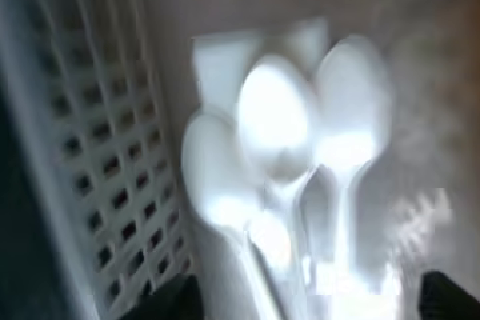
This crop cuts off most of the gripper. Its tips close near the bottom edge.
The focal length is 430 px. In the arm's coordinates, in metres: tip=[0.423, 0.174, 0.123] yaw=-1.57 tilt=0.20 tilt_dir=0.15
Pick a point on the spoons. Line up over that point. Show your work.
Spoons: at (294, 138)
Going straight down, the gripper lands at: (311, 165)
Offset right in the picture ≈ -0.009 m
Offset up in the picture ≈ 0.014 m
Picture right, in the arm's axes = (cos(yaw), sin(yaw)) = (cos(-1.57), sin(-1.57)) = (0.001, -1.000)
Picture up, in the arm's axes = (-sin(yaw), cos(yaw)) = (1.000, 0.001)
Move = offset right × picture right + offset up × picture up = -0.009 × (0.001, -1.000) + 0.014 × (1.000, 0.001) = (0.014, 0.009) m
Target = tip + move = (0.423, 0.174) + (0.014, 0.009) = (0.437, 0.183) m
Length of the move = √(0.014² + 0.009²) = 0.017 m
Lined up already (within 0.02 m)? 0.017 < 0.02, so yes
